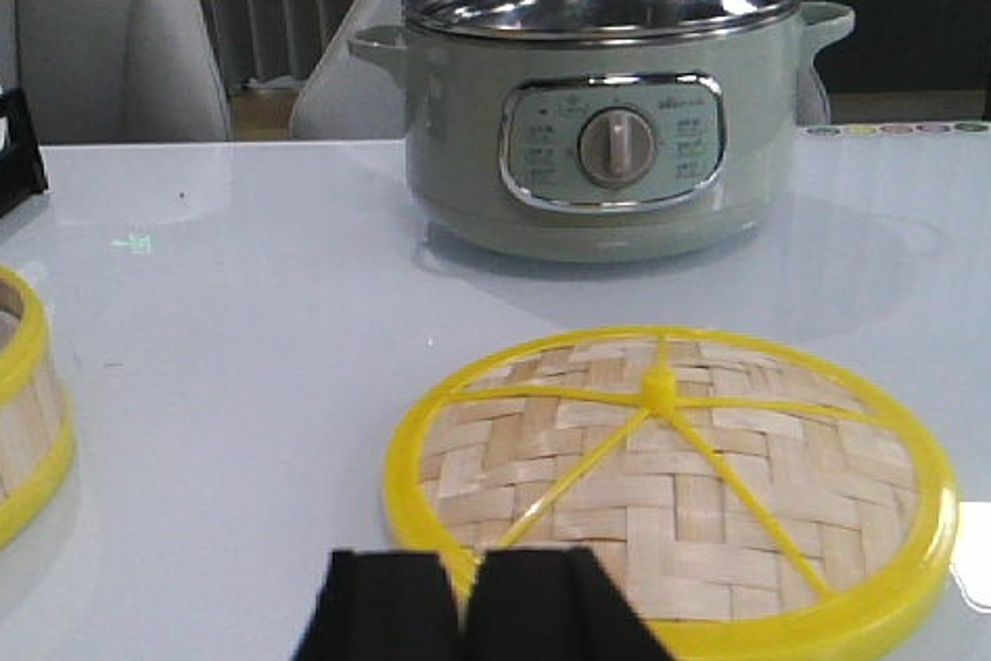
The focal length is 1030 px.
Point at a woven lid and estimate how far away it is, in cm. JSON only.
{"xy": [757, 496], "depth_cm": 36.1}
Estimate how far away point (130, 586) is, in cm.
38.6
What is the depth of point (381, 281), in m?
0.621
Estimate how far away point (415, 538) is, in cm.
37.1
